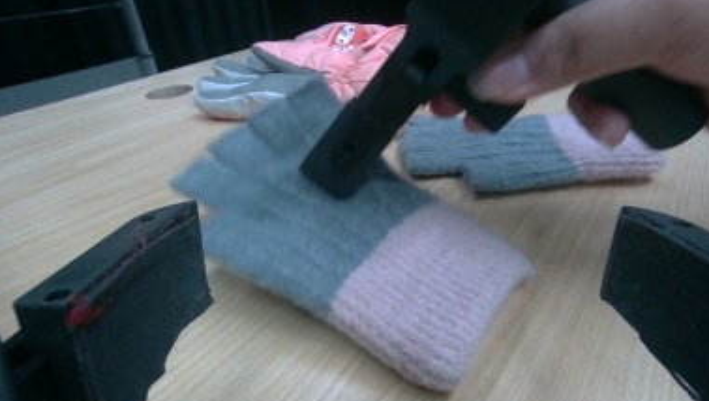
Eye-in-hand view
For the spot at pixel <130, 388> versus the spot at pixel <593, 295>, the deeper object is the spot at pixel <593, 295>.
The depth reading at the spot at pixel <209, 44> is 114.9 cm.
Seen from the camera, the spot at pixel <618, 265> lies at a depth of 8.5 cm.
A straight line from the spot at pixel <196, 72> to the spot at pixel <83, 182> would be 27.5 cm long.
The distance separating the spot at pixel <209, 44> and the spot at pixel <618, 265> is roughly 124.5 cm.
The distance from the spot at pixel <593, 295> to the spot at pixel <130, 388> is 17.4 cm.
